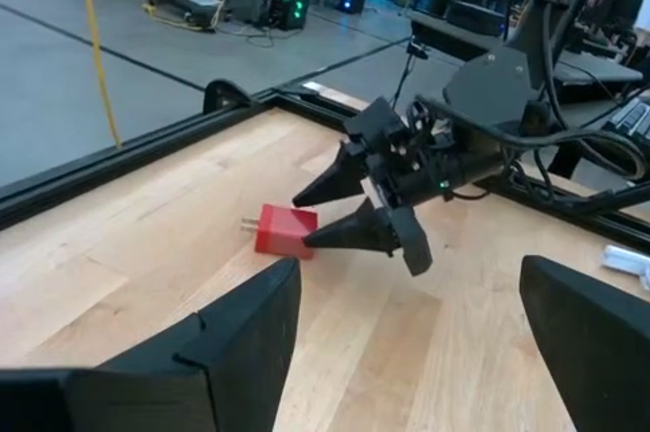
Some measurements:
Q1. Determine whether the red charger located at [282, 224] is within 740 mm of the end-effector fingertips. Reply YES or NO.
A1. YES

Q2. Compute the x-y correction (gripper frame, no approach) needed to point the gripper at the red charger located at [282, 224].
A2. left: 92 mm / down: 110 mm

